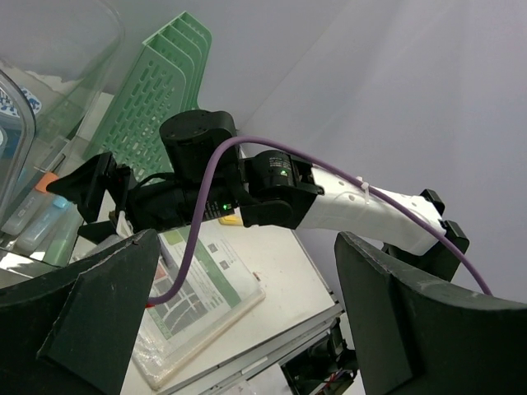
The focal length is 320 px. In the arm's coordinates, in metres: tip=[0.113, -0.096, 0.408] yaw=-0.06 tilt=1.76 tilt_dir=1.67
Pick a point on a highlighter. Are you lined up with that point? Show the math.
Highlighter: pixel (35, 197)
Spot straight below the gripper: below the image
Offset right in the image ≈ -0.134 m
Offset up in the image ≈ 0.247 m
Image right, in the arm's axes = (cos(yaw), sin(yaw)) = (cos(-0.06), sin(-0.06)) = (0.998, -0.060)
Image up, in the arm's axes = (-sin(yaw), cos(yaw)) = (0.060, 0.998)
Move = offset right × image right + offset up × image up = -0.134 × (0.998, -0.060) + 0.247 × (0.060, 0.998) = (-0.119, 0.255) m
New position = tip + move = (0.113, -0.096) + (-0.119, 0.255) = (-0.006, 0.159) m
Distance to move = √((-0.119)² + 0.255²) = 0.281 m
Lined up (within 0.02 m)? 0.281 ≥ 0.02, so no
